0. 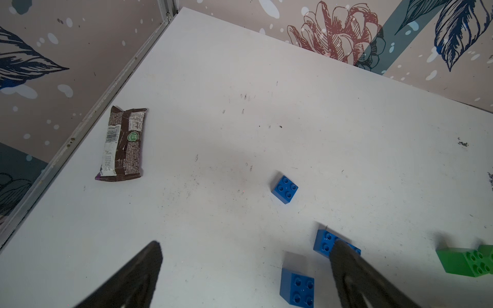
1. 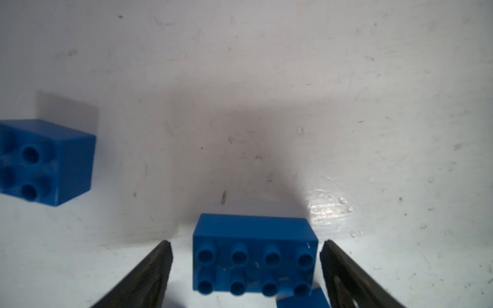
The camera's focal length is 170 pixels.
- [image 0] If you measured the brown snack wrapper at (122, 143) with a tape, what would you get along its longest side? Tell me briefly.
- It measures roughly 115 mm.
